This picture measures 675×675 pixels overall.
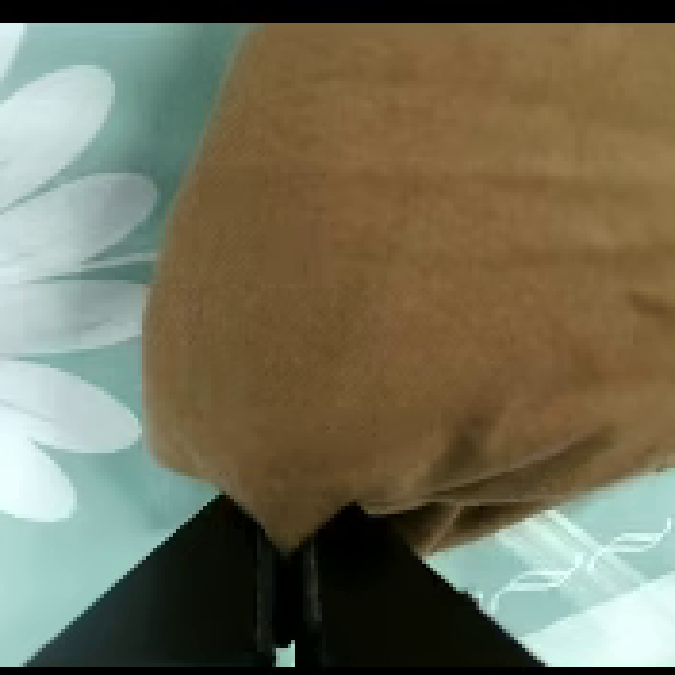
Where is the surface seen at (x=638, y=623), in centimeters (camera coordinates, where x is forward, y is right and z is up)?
(28.8, 9.3, -8.9)

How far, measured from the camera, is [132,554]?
185mm

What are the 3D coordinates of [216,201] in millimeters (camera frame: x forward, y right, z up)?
(155, -20, 23)

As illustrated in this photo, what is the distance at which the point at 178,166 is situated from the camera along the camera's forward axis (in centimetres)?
16.2

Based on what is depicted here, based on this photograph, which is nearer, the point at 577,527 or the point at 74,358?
the point at 74,358

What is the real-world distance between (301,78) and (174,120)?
23 mm

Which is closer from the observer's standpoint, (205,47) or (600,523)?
(205,47)

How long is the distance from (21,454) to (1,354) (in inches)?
0.79

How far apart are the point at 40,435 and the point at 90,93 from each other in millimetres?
62

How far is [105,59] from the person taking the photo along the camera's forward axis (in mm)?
149

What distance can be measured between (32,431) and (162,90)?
6.5 centimetres

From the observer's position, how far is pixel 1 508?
0.167 meters

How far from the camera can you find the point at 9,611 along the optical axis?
17.5 cm

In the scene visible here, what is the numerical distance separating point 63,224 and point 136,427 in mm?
43

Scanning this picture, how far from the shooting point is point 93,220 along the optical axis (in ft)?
0.517

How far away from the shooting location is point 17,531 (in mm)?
170

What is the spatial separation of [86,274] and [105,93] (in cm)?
3.1

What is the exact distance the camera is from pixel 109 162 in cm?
15.5

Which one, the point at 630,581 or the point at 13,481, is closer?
the point at 13,481

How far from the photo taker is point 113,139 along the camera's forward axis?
0.154m

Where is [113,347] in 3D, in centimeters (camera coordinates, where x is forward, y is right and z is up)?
(16.7, -4.1, -0.2)
